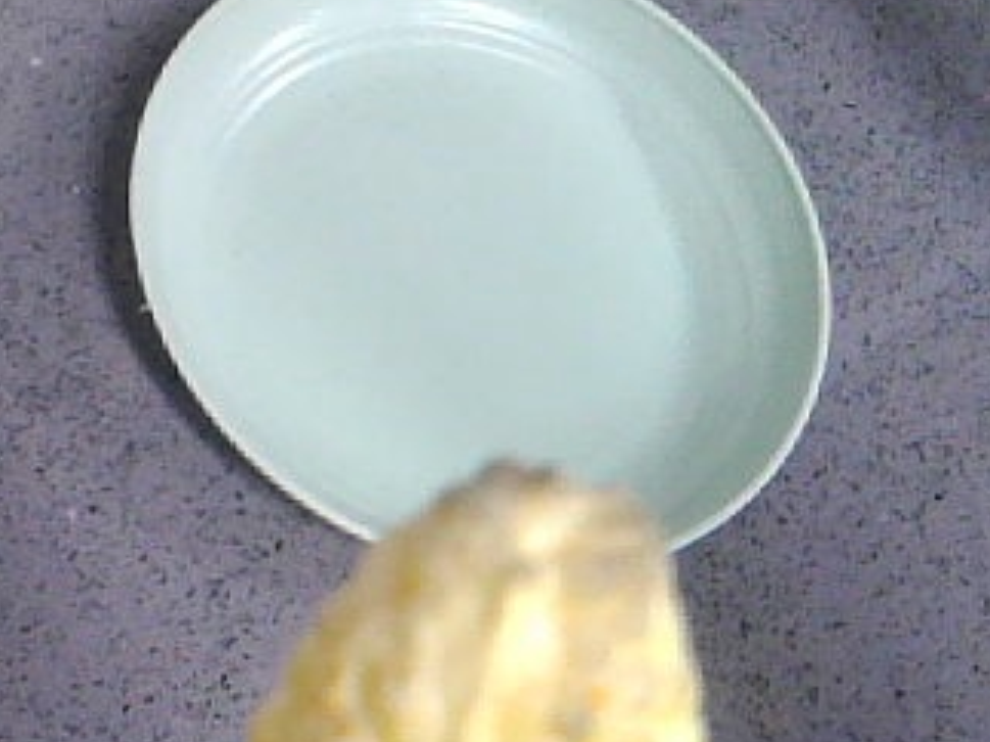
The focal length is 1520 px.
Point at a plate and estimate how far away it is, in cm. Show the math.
Location: (470, 216)
Edge pixels: (132, 225), (821, 245)
Size in pixels = √((821 − 132)² + (245 − 225)²) = 689 px
Real size ≈ 19.7 cm
Depth = focal length × real size ÷ size in pixels = 1520 × 19.7 ÷ 689 = 43.5 cm
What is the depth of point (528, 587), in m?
0.085
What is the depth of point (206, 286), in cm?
40.2
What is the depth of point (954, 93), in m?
0.507
